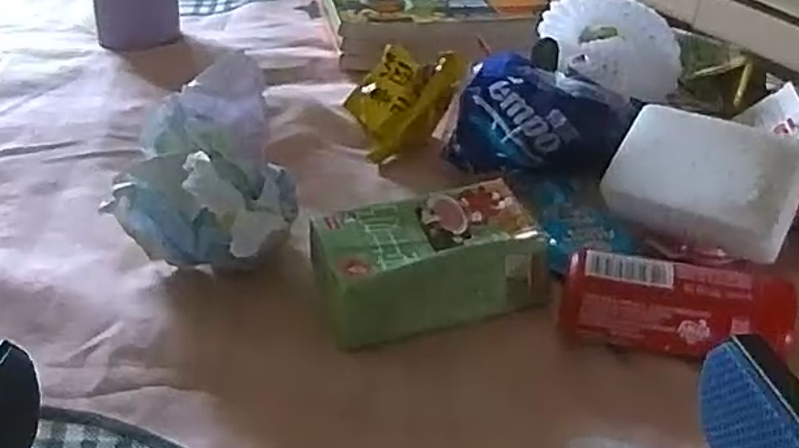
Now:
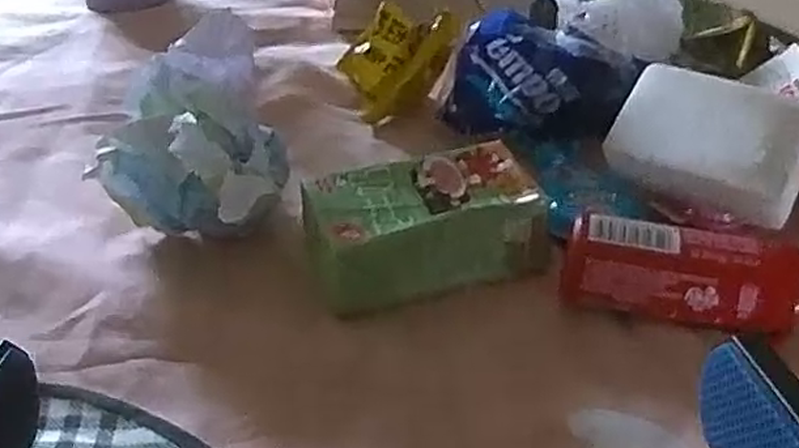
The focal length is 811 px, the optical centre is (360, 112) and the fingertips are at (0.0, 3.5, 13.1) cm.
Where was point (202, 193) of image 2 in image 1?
[215, 228]
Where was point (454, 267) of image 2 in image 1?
[457, 302]
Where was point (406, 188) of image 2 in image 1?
[411, 225]
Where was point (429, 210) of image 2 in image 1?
[433, 247]
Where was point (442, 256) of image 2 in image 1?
[445, 291]
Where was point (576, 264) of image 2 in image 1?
[573, 299]
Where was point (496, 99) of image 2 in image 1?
[497, 139]
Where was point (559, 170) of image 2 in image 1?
[558, 208]
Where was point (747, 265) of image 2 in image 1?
[739, 299]
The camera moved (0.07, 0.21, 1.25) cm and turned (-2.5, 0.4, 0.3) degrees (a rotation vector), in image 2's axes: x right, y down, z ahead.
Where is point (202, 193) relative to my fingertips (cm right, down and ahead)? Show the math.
In image 1: (215, 228)
Lens distortion: small
With the camera's turn undone = (215, 228) rotated by (2.5, -0.4, -0.3) degrees = (210, 193)
Parallax in x = 210 - 202 = 8 px, too small to triangulate
Depth: about 29.2 cm
Right of the camera = (x - centre x) * depth / focal length = (202 - 360) * 29.2 / 811 = -5.7 cm
Down from the camera = (y - centre y) * depth / focal length = (193 - 112) * 29.2 / 811 = 2.9 cm
Offset = (right, down, depth) - fingertips = (-5.7, 2.9, 29.2) - (0.0, 3.5, 13.1) = (-5.7, -0.6, 16.1) cm
Between the fingers? no
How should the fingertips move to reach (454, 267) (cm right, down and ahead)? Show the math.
In image 1: (457, 302)
Lens distortion: small
With the camera's turn undone = (457, 302) rotated by (2.5, -0.4, -0.3) degrees = (451, 264)
Parallax in x = 451 - 454 = -3 px, too small to triangulate
Depth: about 28.5 cm
Right of the camera = (x - centre x) * depth / focal length = (454 - 360) * 28.5 / 811 = 3.3 cm
Down from the camera = (y - centre y) * depth / focal length = (267 - 112) * 28.5 / 811 = 5.4 cm
Offset = (right, down, depth) - fingertips = (3.3, 5.4, 28.5) - (0.0, 3.5, 13.1) = (3.3, 1.9, 15.4) cm
Between the fingers? no
